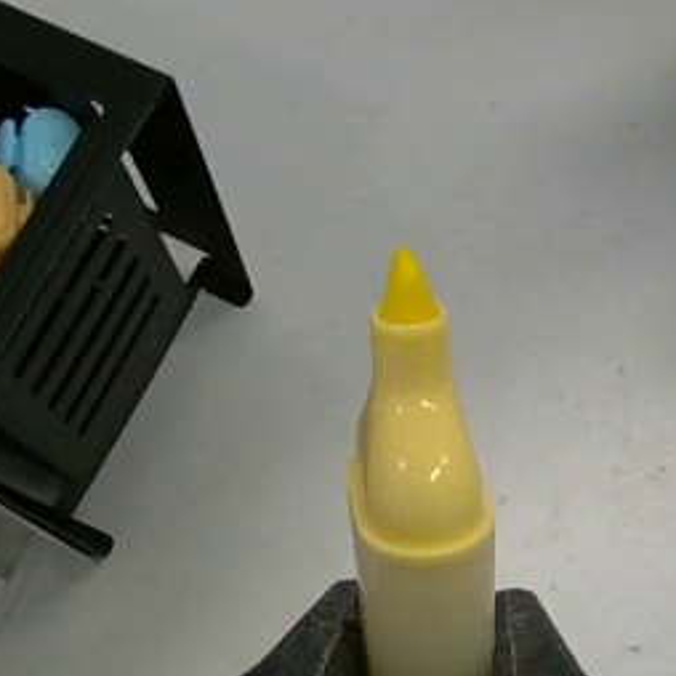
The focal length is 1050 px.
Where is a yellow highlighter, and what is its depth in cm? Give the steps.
Location: (421, 504)
Opposite edges: (362, 628), (494, 614)
Span in pixels = sqrt((494 - 362)^2 + (628 - 614)^2) = 133 px
Physical span ≈ 1.4 cm
Distance = focal length * physical span / span in pixels = 1050 * 1.4 / 133 = 11.1 cm
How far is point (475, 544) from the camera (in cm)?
10.5
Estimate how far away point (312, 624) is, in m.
0.12
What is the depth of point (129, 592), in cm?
35.1
